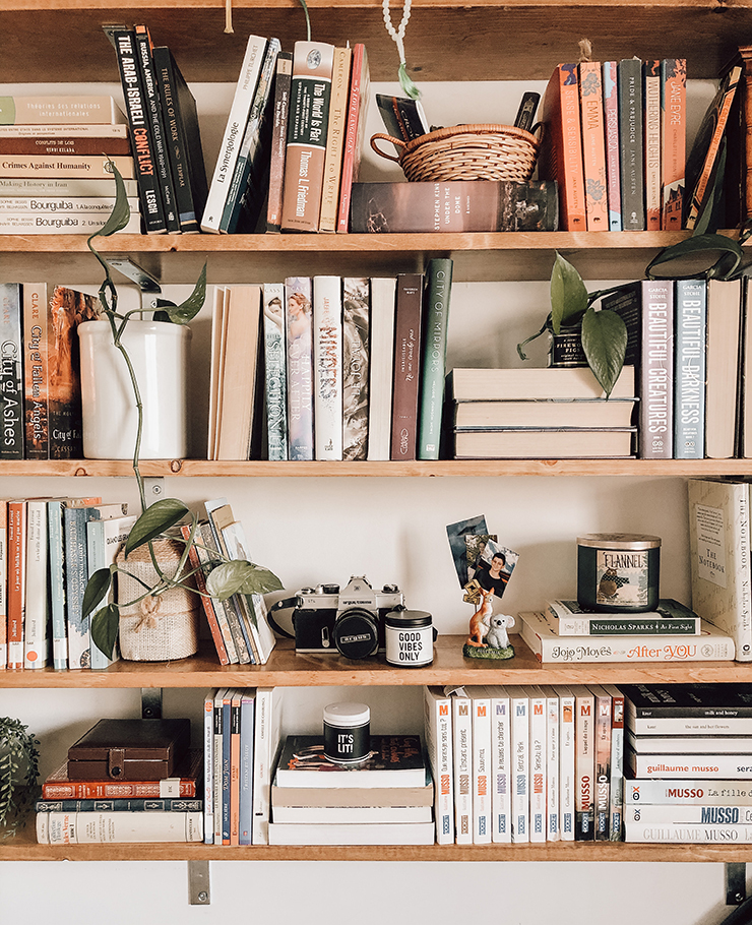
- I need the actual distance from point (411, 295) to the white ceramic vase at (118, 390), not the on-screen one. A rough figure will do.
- 0.36 m
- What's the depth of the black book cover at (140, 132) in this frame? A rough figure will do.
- 1.03 m
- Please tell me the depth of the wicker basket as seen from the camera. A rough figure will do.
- 1.03 m
